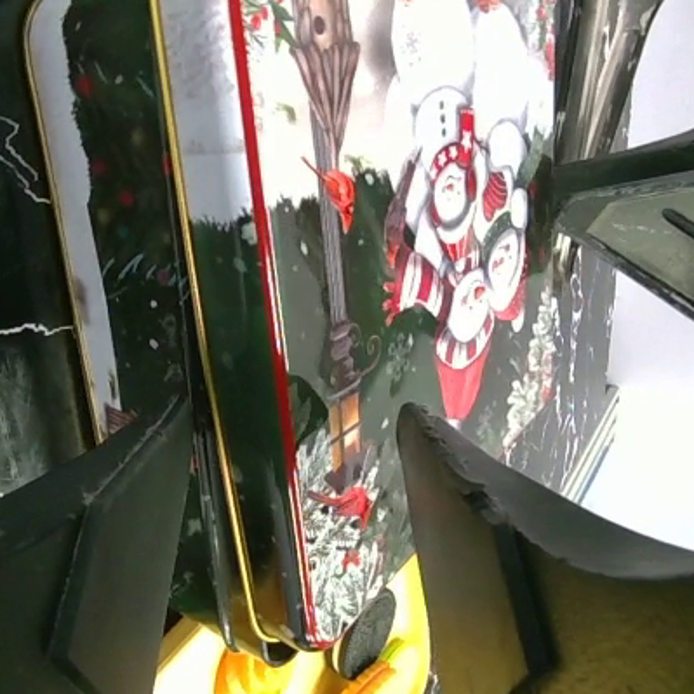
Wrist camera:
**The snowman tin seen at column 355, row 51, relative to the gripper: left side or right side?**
For the snowman tin seen at column 355, row 51, it's right.

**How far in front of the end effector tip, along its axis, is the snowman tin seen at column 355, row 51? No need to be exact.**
55 millimetres forward.

